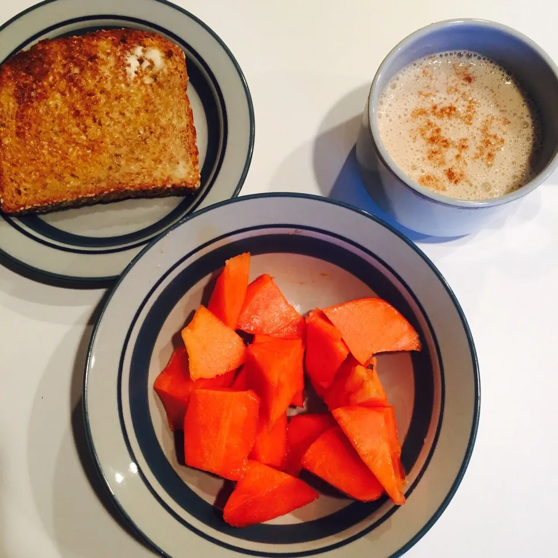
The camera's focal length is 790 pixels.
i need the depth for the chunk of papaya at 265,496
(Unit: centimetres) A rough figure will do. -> 43 centimetres
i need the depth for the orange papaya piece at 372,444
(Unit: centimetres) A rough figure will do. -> 43 centimetres
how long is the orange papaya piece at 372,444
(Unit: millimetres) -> 60 millimetres
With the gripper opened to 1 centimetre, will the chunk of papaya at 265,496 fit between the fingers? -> no
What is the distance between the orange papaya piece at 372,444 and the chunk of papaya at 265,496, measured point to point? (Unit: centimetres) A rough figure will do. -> 7 centimetres
